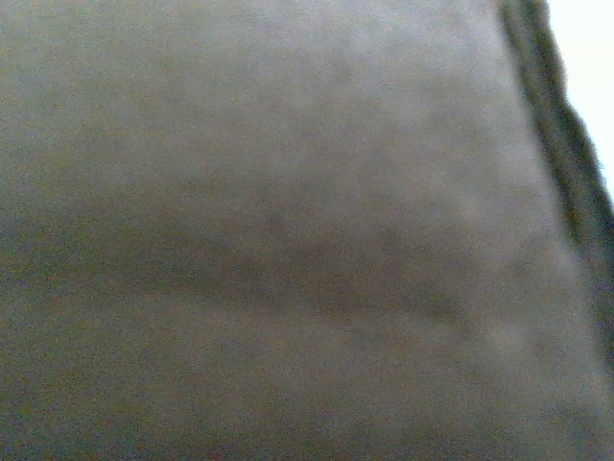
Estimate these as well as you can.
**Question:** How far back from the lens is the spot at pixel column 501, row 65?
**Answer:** 0.068 m.

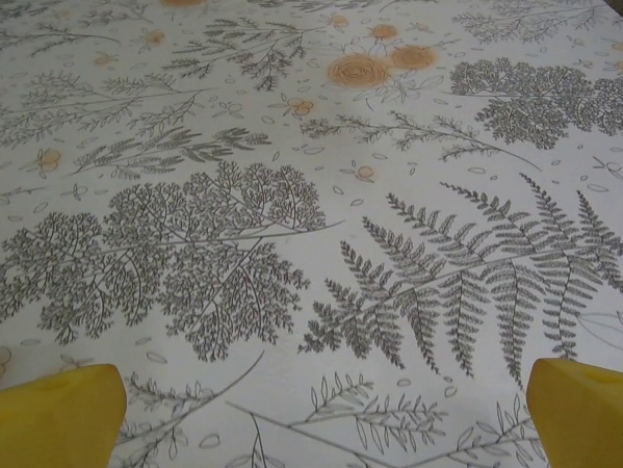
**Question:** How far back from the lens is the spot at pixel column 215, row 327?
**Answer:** 0.166 m.

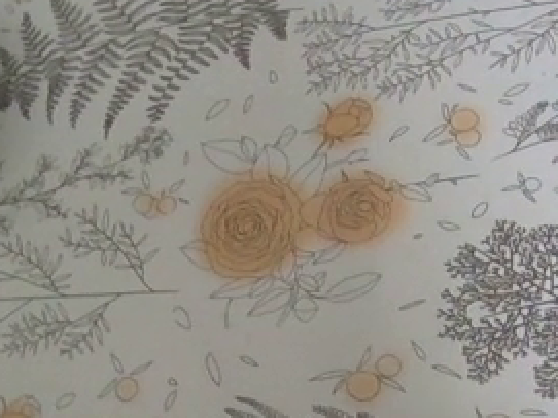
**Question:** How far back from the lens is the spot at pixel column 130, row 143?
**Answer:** 0.346 m.

